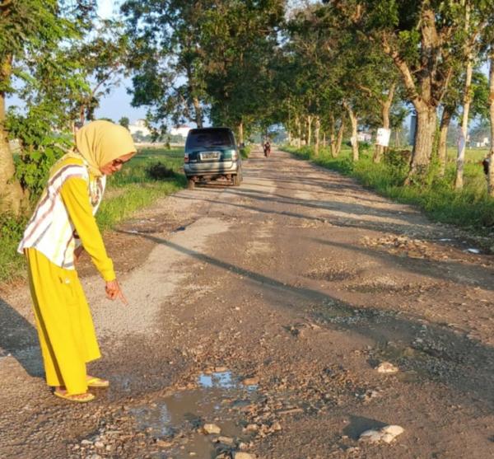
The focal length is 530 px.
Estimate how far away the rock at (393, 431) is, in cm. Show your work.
Endpoints: (384, 427), (402, 433)
Real size ≈ 11.3 cm
Apparent size = √((402 − 384)² + (433 − 427)²) = 19 px
Depth = focal length × real size / apparent size = 530 × 11.3 / 19 = 315.2 cm
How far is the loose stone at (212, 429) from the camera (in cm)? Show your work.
Endpoints: (202, 428), (220, 429)
Real size ≈ 11.0 cm
Apparent size = √((220 − 202)² + (429 − 428)²) = 18 px
Depth = focal length × real size / apparent size = 530 × 11.0 / 18 = 323.9 cm
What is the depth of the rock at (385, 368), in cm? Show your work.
Endpoints: (375, 368), (398, 370)
Real size ≈ 17.3 cm
Apparent size = √((398 − 375)² + (370 − 368)²) = 23 px
Depth = focal length × real size / apparent size = 530 × 17.3 / 23 = 398.7 cm
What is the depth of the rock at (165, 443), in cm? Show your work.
Endpoints: (156, 442), (171, 445)
Real size ≈ 8.9 cm
Apparent size = √((171 − 156)² + (445 − 442)²) = 15 px
Depth = focal length × real size / apparent size = 530 × 8.9 / 15 = 314.5 cm
